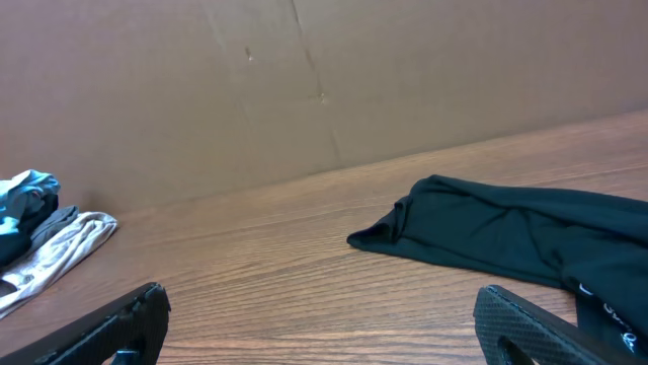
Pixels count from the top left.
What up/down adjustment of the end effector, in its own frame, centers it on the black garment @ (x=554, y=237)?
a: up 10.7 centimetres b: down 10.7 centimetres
b: down 10.7 centimetres
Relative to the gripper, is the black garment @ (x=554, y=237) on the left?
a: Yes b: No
b: No
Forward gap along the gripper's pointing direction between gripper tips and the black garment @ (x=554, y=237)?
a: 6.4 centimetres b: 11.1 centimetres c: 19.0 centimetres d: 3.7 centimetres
c: 19.0 centimetres
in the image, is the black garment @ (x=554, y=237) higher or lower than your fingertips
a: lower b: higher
b: higher
